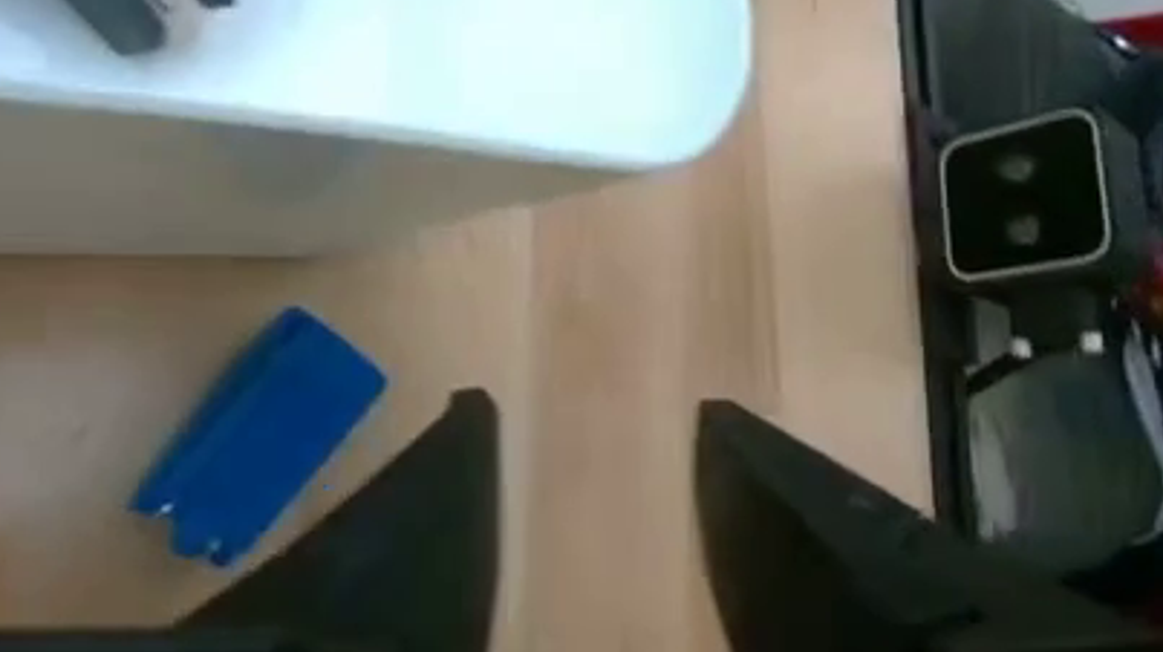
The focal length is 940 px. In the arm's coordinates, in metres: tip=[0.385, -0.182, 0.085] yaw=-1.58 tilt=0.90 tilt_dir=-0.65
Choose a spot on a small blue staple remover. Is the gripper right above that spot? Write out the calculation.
Small blue staple remover: at (255, 434)
Going straight down, the gripper lands at: (268, 503)
Error right in the picture ≈ -0.013 m
Error up in the picture ≈ 0.009 m
Picture right, in the arm's axes = (cos(yaw), sin(yaw)) = (cos(-1.58), sin(-1.58)) = (-0.009, -1.000)
Picture up, in the arm's axes = (-sin(yaw), cos(yaw)) = (1.000, -0.009)
Move = error right · picture right + error up · picture up = -0.013 · (-0.009, -1.000) + 0.009 · (1.000, -0.009) = (0.009, 0.013) m
New position = tip + move = (0.385, -0.182) + (0.009, 0.013) = (0.394, -0.169) m
Distance to move = √(0.009² + 0.013²) = 0.016 m
Lined up (within 0.02 m)? 0.016 < 0.02, so yes
